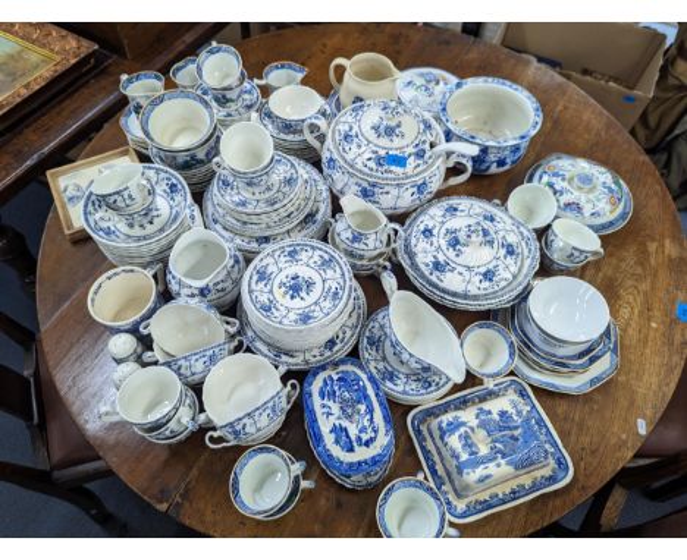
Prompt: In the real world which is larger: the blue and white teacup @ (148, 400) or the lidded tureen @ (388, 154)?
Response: Larger one: the lidded tureen.

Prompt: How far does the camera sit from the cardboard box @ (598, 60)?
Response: The depth is 1.98 m.

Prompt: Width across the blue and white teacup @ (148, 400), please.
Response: I'd estimate 0.09 m.

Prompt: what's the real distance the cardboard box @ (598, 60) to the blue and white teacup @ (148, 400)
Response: ~1.45 m

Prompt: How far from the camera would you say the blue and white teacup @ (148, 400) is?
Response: About 1.13 m from the camera.

